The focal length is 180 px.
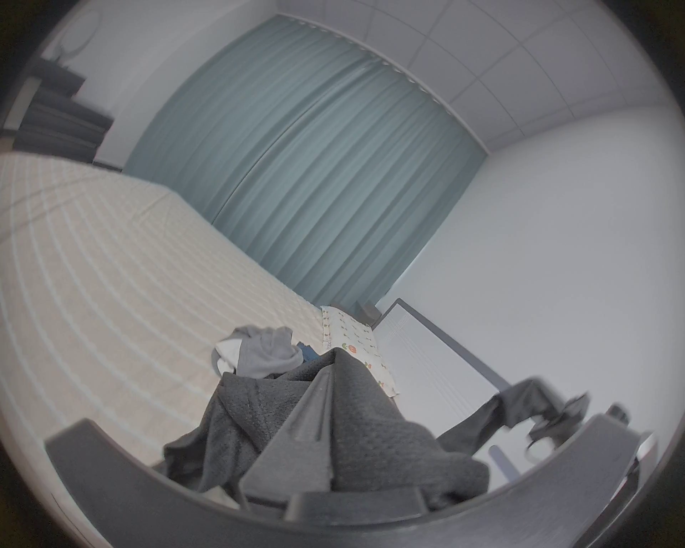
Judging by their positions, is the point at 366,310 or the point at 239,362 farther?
the point at 366,310

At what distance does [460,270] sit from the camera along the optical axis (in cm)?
108.1

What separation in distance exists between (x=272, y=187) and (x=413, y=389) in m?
1.779

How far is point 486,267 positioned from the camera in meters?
0.900

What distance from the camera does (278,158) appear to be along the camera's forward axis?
1436 millimetres

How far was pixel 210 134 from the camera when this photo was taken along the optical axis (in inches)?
50.97

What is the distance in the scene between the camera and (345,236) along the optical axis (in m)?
1.635

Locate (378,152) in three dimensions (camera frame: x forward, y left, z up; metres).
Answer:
(1.518, -0.340, 1.135)

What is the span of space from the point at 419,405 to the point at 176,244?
1301 mm

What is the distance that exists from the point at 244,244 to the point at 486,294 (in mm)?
1819

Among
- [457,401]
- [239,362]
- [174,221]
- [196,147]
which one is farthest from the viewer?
[196,147]

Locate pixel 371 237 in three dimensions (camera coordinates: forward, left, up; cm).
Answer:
(166.7, -26.9, 33.8)

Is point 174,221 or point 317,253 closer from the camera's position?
point 174,221

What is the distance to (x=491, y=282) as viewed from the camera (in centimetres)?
81.5

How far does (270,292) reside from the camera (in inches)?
40.55

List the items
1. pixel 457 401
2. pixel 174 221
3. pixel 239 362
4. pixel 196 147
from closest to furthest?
pixel 239 362 → pixel 457 401 → pixel 174 221 → pixel 196 147

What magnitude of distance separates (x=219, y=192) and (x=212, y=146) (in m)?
0.503

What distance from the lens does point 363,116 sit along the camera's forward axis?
1435mm

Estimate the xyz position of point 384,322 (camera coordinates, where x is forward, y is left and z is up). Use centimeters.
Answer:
(138.5, -32.3, -37.4)

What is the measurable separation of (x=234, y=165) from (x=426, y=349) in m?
2.055

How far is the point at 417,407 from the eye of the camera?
0.675m

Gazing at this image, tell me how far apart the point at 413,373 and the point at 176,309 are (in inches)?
40.22

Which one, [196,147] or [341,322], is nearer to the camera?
[341,322]
